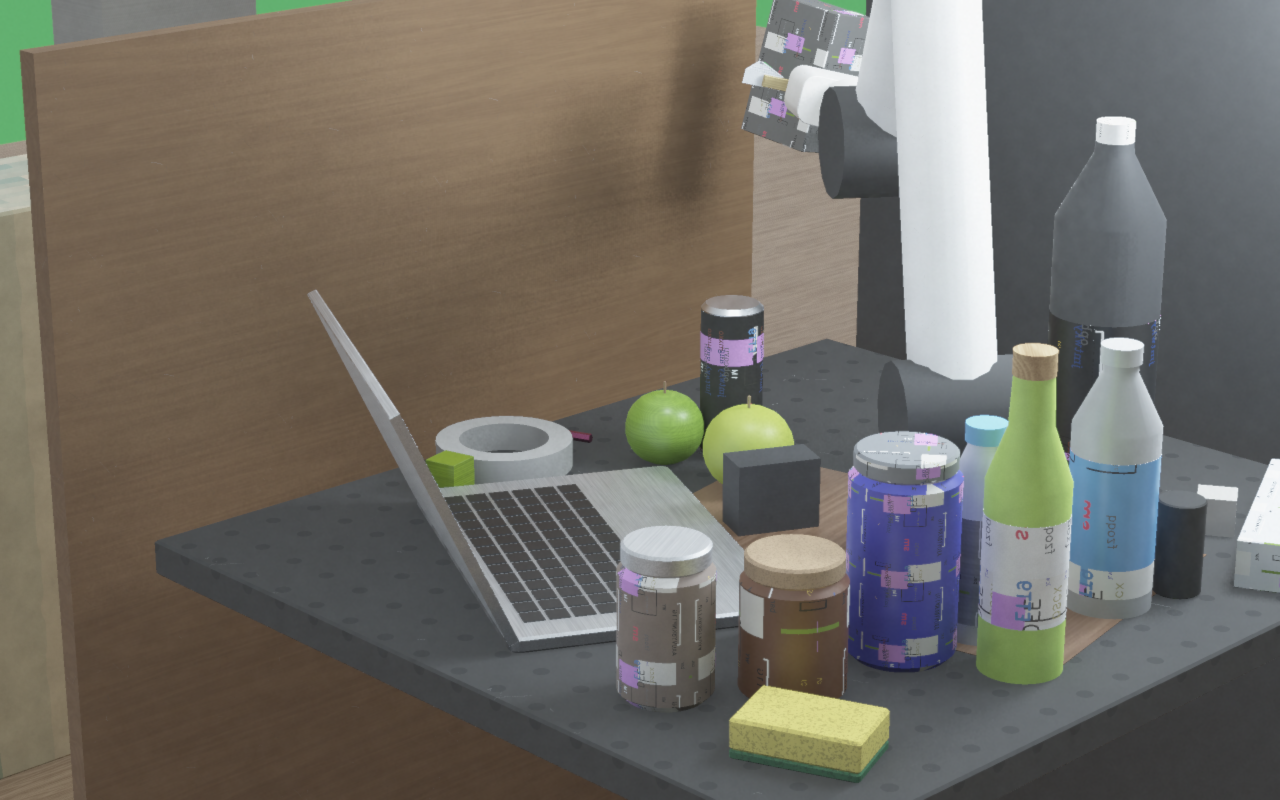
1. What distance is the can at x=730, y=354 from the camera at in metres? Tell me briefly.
Maybe 2.21 m.
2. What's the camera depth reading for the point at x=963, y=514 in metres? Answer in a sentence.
The depth is 1.85 m.
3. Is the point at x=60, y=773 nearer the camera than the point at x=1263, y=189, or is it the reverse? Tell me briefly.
The point at x=1263, y=189, it seems.
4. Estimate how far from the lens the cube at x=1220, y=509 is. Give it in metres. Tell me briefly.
About 2.07 m.
